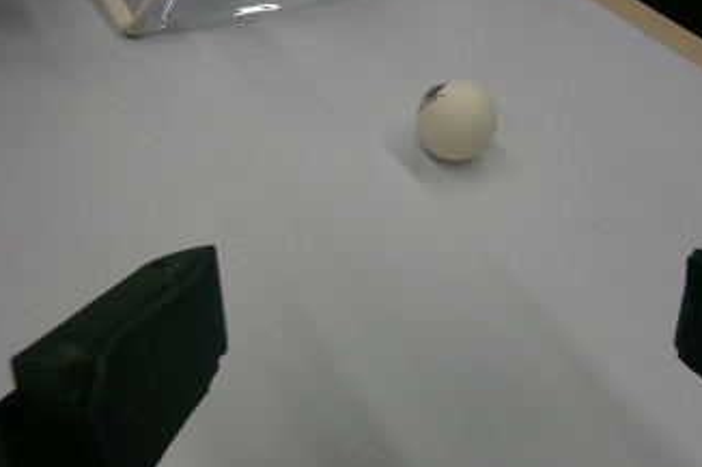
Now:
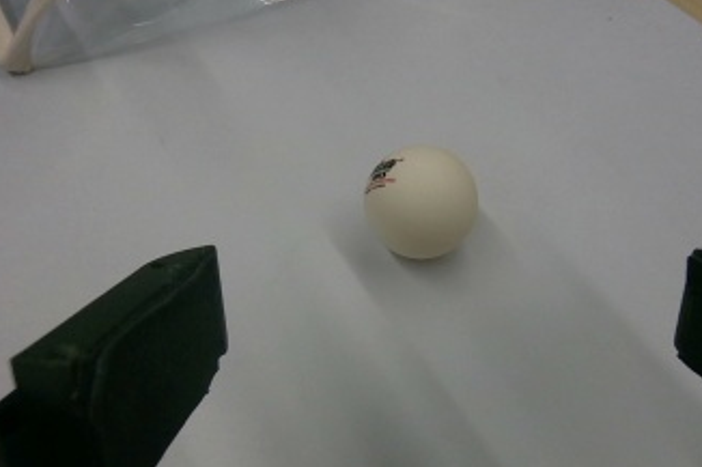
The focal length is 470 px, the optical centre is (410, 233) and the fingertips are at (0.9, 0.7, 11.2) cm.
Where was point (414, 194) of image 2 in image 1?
[456, 109]
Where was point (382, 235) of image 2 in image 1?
[429, 139]
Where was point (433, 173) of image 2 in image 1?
[470, 95]
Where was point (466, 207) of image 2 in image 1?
[490, 124]
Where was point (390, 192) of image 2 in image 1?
[440, 106]
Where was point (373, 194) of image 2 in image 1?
[427, 109]
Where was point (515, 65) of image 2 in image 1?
[509, 51]
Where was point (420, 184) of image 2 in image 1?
[462, 101]
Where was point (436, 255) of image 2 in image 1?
[466, 157]
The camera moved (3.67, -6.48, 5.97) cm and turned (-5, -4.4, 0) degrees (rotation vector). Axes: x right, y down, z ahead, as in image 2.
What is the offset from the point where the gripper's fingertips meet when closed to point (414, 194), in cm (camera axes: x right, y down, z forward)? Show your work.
In image 1: (456, 109)
Lens distortion: small
Without the rotation = (456, 109) rotated by (5, 4.4, 0) degrees = (495, 62)
Parallax in y = 62 - 194 = -132 px
Pixels from centre = 62 - 233 = -171 px
Depth = (focal length × move down - pixels from centre × move ahead) / parallax = (470 × (-6.48) - (-171) × 5.97) / (-132) = (-3045.6 - (-1020.87)) / (-132) = -2024.73 / (-132) = 15.3 cm
Right of the camera = (x - centre x) × depth / focal length = (414 - 410) × 15.3 / 470 = 0.1 cm
Down from the camera = (y - centre y) × depth / focal length = (194 - 233) × 15.3 / 470 = -1.3 cm
Offset = (right, down, depth) - fingertips = (0.1, -1.3, 15.3) - (0.9, 0.7, 11.2) = (-0.8, -2.0, 4.1) cm
Between the fingers? no
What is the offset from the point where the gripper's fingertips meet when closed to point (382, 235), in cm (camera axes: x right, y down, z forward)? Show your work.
In image 1: (429, 139)
Lens distortion: small
Without the rotation = (429, 139) rotated by (5, 4.4, 0) degrees = (466, 95)
Parallax in y = 95 - 235 = -140 px
Pixels from centre = 95 - 233 = -138 px
Depth = (focal length × move down - pixels from centre × move ahead) / parallax = (470 × (-6.48) - (-138) × 5.97) / (-140) = (-3045.6 - (-823.86)) / (-140) = -2221.74 / (-140) = 15.9 cm
Right of the camera = (x - centre x) × depth / focal length = (382 - 410) × 15.9 / 470 = -0.9 cm
Down from the camera = (y - centre y) × depth / focal length = (235 - 233) × 15.9 / 470 = 0.1 cm
Offset = (right, down, depth) - fingertips = (-0.9, 0.1, 15.9) - (0.9, 0.7, 11.2) = (-1.8, -0.6, 4.7) cm
Between the fingers? no
